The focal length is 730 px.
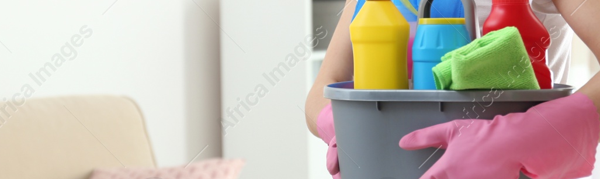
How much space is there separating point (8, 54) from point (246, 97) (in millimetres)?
808

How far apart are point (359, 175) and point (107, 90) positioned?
5.47 feet

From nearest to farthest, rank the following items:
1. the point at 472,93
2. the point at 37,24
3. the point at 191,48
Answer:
the point at 472,93
the point at 37,24
the point at 191,48

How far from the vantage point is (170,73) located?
243 cm

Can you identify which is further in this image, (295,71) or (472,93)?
(295,71)

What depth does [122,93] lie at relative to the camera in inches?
89.7

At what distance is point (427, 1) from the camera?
0.69 meters

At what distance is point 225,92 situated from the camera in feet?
8.35

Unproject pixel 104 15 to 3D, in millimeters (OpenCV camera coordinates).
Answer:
(-592, -224, 2199)

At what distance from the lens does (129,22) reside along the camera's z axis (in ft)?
7.46

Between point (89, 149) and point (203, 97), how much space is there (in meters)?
0.76

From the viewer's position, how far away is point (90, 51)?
7.07 feet

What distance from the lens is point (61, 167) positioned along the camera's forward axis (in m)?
1.78

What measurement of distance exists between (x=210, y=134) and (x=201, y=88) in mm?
179

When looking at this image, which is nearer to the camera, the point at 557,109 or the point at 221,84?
the point at 557,109

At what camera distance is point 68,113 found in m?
1.86

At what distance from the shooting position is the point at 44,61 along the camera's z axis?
80.2 inches

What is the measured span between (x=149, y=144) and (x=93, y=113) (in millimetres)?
197

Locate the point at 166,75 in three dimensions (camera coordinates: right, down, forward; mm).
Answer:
(-445, -48, 2418)

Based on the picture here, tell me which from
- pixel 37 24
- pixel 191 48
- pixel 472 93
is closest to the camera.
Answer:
pixel 472 93

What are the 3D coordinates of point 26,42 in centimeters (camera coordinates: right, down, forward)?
(-75, -13, 198)

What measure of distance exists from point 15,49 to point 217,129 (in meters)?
0.88

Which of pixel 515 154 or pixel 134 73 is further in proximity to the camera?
pixel 134 73
